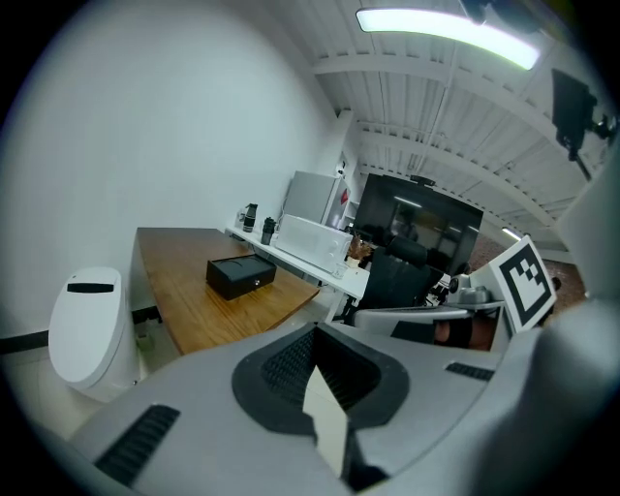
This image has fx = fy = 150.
Please determine how far apart point x=292, y=311 and point x=435, y=228 are.
1. 143.6 cm 2. 305.3 cm 3. 67.6 cm 4. 649.1 cm
1.

How far into the scene is point x=211, y=225, counting from the camera?
1. 50.5 cm 2. 102.7 cm
2.

Of point x=439, y=181 and point x=435, y=228, which sits deeper in the scene?
1. point x=435, y=228 2. point x=439, y=181
2.

What's the camera's distance to point x=292, y=311?
1. 49.0 cm 2. 26.2 cm
1.

Taking depth into account, what's the distance between point x=369, y=211 and point x=211, y=225?
1. 98.1 cm 2. 144.3 cm 3. 212.3 cm
2.

In this picture, how far from the camera is point x=413, y=319?
1. 10.1 cm 2. 39.0 cm 3. 19.8 cm
1.

